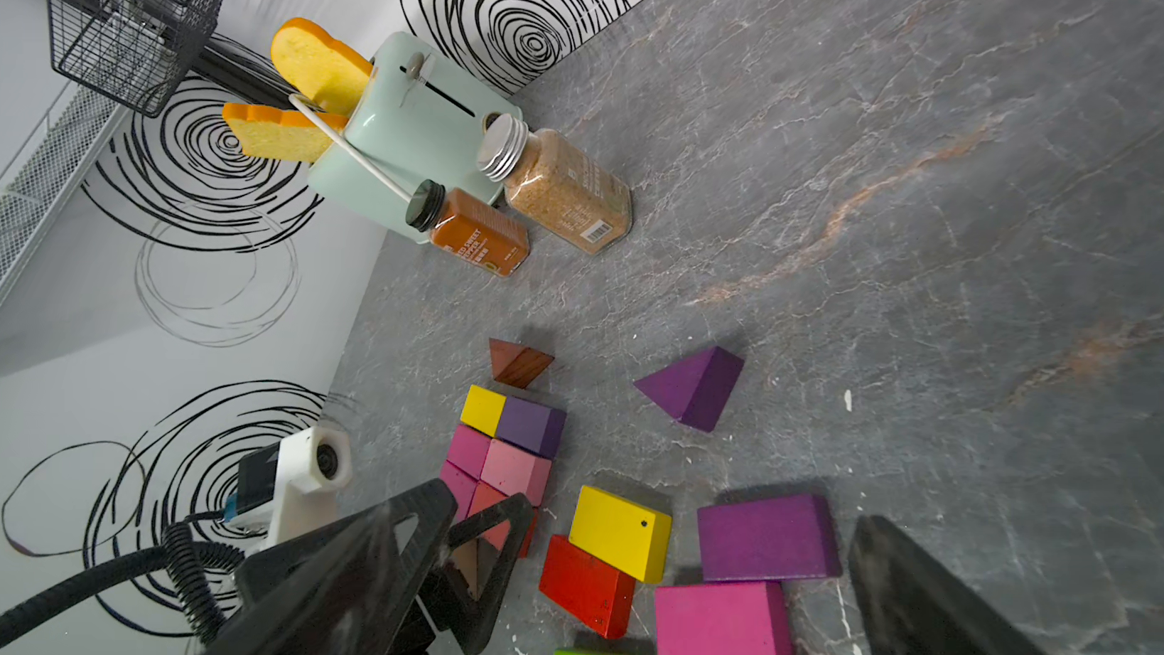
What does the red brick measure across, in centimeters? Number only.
3.2
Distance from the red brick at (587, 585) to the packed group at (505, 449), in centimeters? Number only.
12.1
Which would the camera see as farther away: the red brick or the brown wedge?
brown wedge
